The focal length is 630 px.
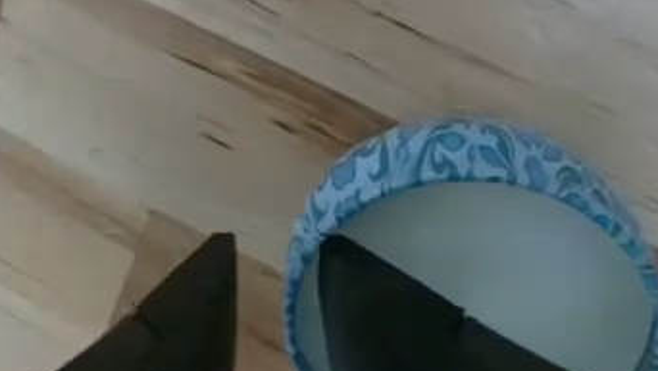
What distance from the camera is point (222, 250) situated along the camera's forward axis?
0.095 metres

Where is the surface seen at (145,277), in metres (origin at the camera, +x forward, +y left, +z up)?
(0.149, 0.045, -0.023)

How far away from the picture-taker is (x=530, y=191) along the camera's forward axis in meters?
0.102

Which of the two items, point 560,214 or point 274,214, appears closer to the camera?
point 560,214

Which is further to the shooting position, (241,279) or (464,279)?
(241,279)

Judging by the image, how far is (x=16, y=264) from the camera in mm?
153

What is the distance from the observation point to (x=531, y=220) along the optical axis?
10.5cm

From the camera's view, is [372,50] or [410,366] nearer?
[410,366]

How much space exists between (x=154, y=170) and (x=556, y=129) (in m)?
0.083

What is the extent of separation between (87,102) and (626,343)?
11.5cm

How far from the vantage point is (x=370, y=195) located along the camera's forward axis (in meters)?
0.098

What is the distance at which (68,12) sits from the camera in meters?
0.127

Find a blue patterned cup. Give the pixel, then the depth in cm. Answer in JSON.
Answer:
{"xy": [497, 266], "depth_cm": 10.8}

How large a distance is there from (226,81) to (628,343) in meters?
0.088

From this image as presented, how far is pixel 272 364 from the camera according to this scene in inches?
6.01

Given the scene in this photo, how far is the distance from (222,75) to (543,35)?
6.1 centimetres

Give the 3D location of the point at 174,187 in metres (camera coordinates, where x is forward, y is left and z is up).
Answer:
(0.139, 0.035, 0.000)

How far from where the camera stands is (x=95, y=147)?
13.7 centimetres
